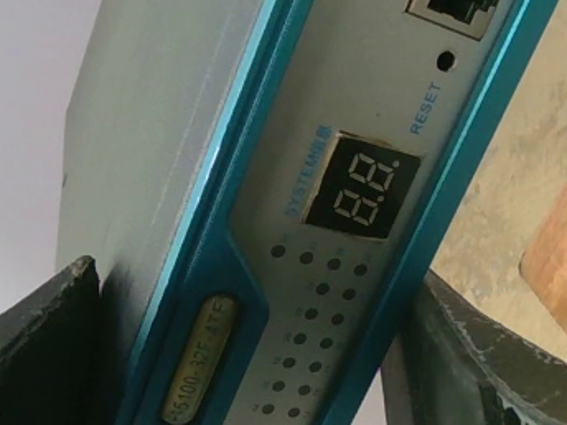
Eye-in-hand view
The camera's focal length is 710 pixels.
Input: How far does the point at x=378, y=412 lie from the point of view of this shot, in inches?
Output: 22.2 in
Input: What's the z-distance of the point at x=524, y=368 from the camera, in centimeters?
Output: 9.0 cm
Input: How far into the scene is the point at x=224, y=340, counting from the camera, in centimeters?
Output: 11.3 cm
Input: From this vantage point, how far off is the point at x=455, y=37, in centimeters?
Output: 10.3 cm
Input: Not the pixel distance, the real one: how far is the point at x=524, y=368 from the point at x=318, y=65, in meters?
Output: 0.048 m
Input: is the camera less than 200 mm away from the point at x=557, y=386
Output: Yes
